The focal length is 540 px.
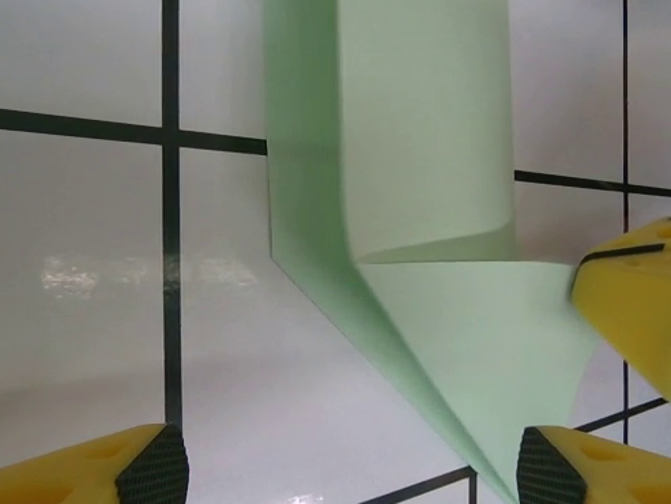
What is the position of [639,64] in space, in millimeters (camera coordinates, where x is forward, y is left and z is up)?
(240, -138, 85)

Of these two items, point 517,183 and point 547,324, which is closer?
point 547,324

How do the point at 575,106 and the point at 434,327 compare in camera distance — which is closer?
the point at 434,327

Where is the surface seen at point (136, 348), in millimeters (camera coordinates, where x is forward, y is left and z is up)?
(118, 44, -21)

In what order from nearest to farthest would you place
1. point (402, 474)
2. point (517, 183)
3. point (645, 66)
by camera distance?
point (402, 474)
point (517, 183)
point (645, 66)

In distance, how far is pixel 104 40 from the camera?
11.4 cm

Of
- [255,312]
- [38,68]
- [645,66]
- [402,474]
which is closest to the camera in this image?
[38,68]

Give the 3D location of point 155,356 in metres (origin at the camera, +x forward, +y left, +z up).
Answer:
(0.121, 0.040, -0.023)

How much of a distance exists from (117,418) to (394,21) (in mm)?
125

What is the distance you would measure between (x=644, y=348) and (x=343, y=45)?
4.41 inches

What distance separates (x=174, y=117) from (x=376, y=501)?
0.12 m

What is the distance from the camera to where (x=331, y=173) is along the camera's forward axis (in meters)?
0.14

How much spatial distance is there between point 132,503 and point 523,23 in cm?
19.2

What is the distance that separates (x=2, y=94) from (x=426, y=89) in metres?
0.11

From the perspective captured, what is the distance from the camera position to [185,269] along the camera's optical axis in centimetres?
12.5

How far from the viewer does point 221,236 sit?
129 mm

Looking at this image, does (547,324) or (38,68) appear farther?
(547,324)

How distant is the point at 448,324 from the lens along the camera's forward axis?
151 millimetres

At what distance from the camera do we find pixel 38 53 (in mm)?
108

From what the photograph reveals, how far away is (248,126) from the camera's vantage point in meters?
0.13

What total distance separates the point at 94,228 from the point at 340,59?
7.5 cm

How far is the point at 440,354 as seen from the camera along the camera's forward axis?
15.3cm

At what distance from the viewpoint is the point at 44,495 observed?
0.07 m
